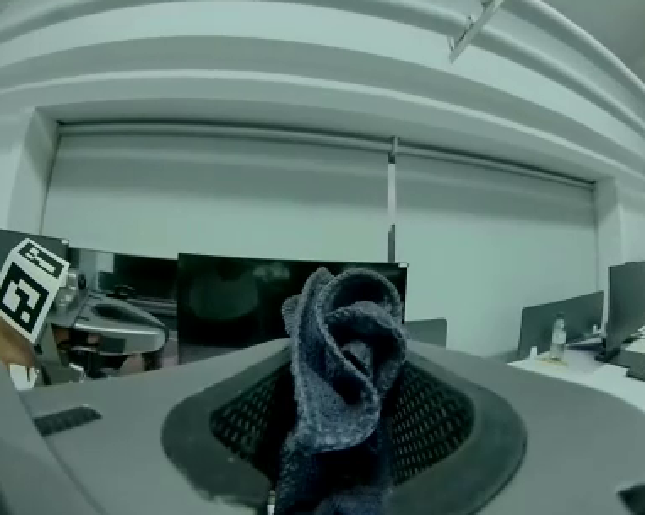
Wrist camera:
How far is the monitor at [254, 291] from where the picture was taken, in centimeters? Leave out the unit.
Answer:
67.0
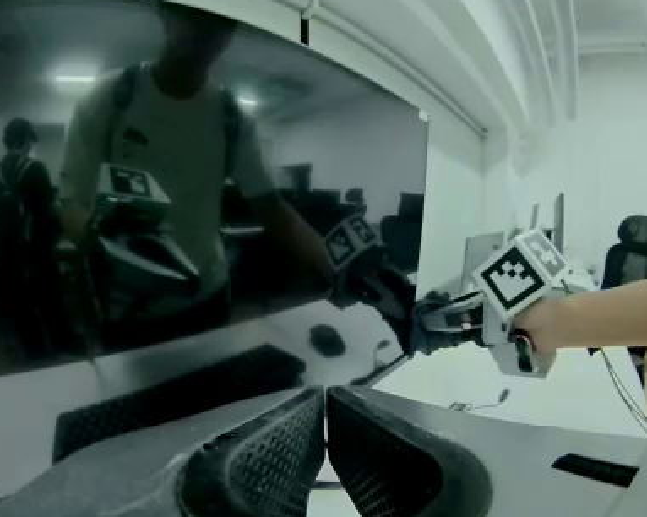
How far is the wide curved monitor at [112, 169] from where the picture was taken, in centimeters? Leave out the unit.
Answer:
11.0
